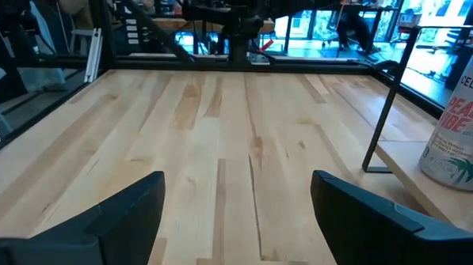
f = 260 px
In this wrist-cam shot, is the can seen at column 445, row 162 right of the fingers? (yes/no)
yes
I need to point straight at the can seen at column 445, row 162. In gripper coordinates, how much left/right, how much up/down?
right 20.9 cm; down 5.0 cm
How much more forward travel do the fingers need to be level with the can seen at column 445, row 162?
12.7 cm
